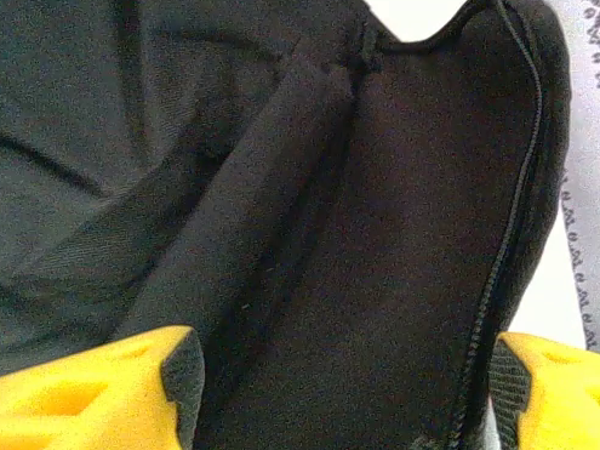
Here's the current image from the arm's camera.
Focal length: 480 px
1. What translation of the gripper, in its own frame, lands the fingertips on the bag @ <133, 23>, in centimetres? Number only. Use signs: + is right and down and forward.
[-10.5, -3.8, 17.5]
